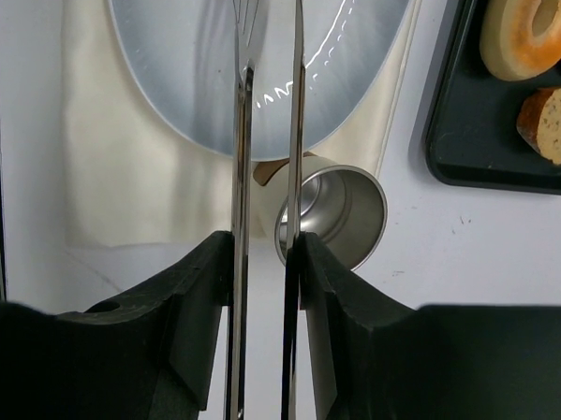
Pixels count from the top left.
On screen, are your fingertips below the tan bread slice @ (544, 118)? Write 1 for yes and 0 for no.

1

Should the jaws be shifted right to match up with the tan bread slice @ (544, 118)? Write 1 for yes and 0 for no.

1

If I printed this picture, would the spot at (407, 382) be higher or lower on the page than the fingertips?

Lower

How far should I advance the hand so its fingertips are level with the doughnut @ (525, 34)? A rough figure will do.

20 centimetres

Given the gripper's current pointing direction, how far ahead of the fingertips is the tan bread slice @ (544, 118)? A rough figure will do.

19 centimetres

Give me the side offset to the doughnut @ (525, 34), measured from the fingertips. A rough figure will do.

Right by 20 centimetres

